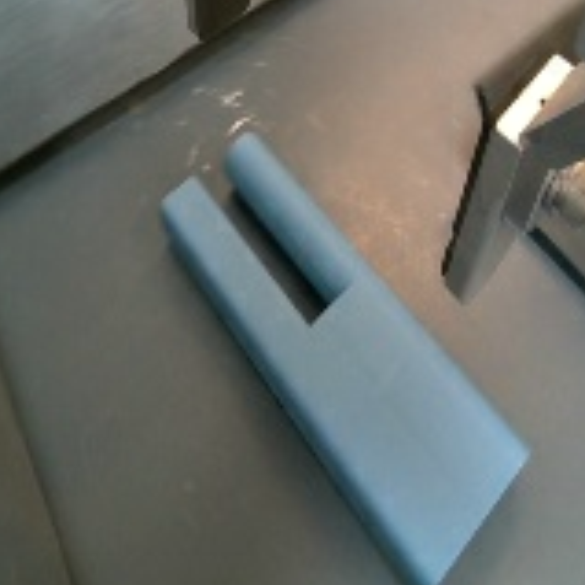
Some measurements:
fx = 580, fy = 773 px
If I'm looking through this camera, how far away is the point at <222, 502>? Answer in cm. 20.9cm
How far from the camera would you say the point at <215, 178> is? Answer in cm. 27.0cm
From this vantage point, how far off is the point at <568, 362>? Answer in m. 0.226m
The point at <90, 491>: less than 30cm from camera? Yes
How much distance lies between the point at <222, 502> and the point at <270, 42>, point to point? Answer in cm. 18.8cm
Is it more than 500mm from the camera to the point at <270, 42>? No
